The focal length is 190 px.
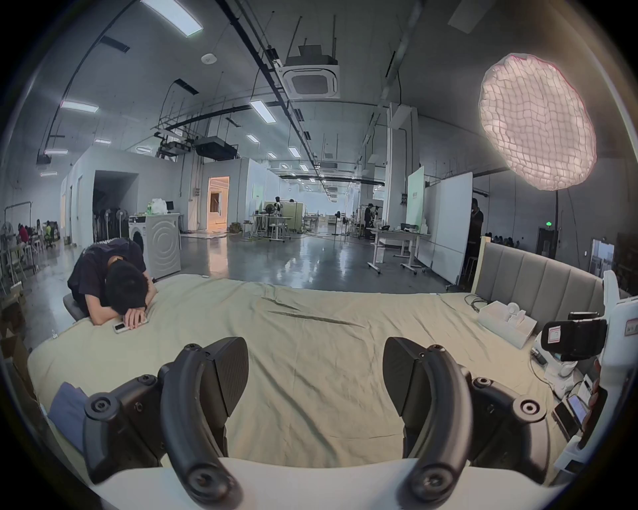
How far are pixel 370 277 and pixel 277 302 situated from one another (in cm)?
235.1

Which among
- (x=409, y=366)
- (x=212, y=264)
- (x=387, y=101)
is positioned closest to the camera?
(x=409, y=366)

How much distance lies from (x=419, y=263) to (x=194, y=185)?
8199 mm

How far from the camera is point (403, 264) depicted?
3672mm

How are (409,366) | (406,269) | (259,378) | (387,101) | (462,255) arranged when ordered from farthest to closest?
(387,101), (406,269), (462,255), (259,378), (409,366)

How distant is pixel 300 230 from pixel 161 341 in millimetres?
6589

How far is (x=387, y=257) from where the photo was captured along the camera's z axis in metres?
4.462

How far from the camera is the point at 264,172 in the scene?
23.676 ft

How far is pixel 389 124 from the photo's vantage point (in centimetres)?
399.3

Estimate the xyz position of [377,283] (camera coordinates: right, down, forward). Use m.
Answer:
(0.858, 0.399, 2.665)

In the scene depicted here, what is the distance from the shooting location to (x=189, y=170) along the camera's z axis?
18.891 ft

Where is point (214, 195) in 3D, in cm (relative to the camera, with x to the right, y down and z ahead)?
(-434.1, -252.3, 686.1)

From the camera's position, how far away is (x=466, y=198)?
2208 mm

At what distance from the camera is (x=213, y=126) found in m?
5.291

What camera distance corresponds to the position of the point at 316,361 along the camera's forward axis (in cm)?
47.6

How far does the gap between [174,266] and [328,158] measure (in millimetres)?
7308

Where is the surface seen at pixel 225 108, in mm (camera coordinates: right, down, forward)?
(-2757, -4369, 4013)

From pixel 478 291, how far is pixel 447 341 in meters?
0.710

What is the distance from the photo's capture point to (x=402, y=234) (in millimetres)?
3193

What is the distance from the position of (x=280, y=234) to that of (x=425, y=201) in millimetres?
4519

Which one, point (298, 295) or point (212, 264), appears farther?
point (212, 264)

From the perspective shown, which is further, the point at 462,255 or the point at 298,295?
the point at 462,255

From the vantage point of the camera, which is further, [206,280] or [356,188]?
[356,188]
